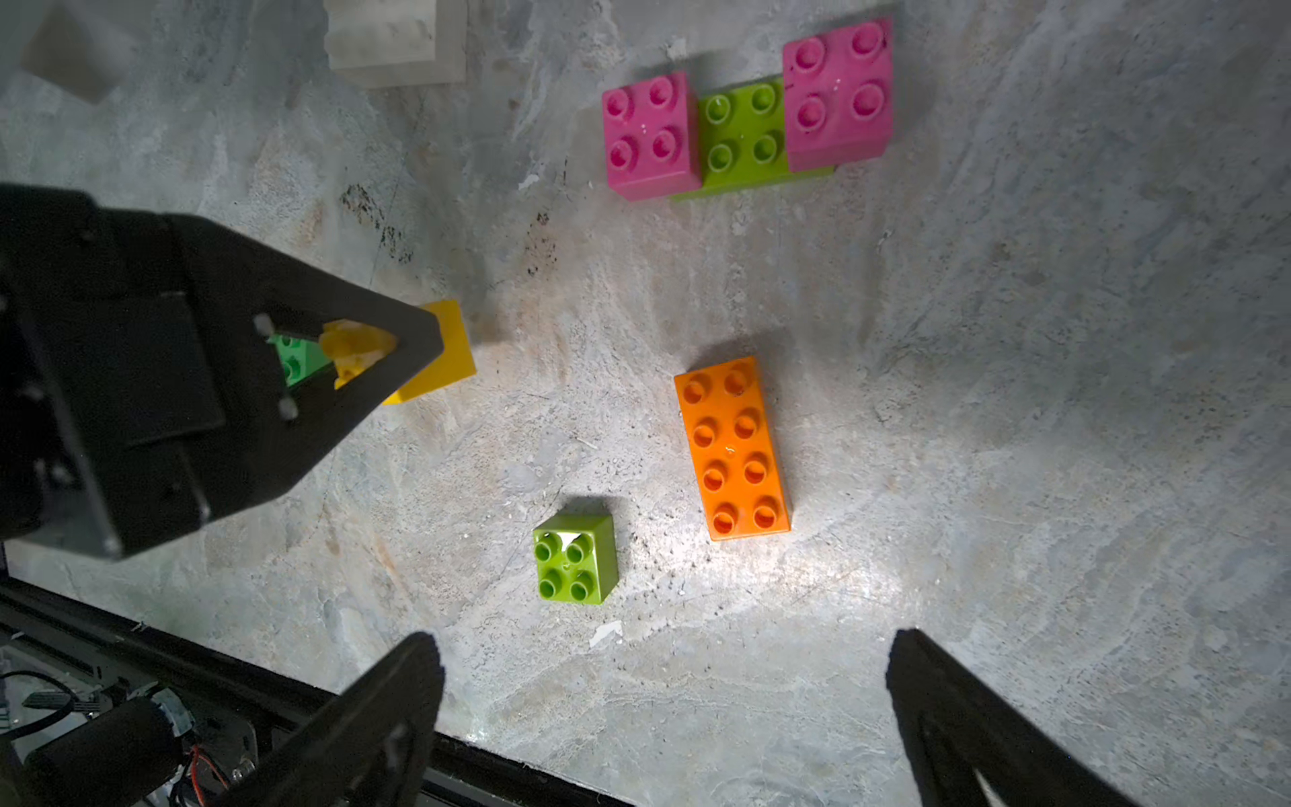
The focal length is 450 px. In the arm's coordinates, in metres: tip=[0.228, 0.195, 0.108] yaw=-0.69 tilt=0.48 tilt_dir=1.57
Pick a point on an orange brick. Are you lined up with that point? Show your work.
Orange brick: at (731, 448)
Going straight down, the gripper lands at: (729, 516)
Error right in the picture ~ -0.001 m
Error up in the picture ~ 0.025 m
Picture right, in the arm's axes = (cos(yaw), sin(yaw)) = (cos(-0.69), sin(-0.69)) = (0.771, -0.637)
Picture up, in the arm's axes = (-sin(yaw), cos(yaw)) = (0.637, 0.771)
Move = error right * picture right + error up * picture up = -0.001 * (0.771, -0.637) + 0.025 * (0.637, 0.771) = (0.015, 0.020) m
Target = tip + move = (0.228, 0.195) + (0.015, 0.020) = (0.243, 0.215) m
Distance to move = sqrt(0.015**2 + 0.020**2) = 0.025 m
Lined up (within 0.02 m)? 0.025 >= 0.02, so no
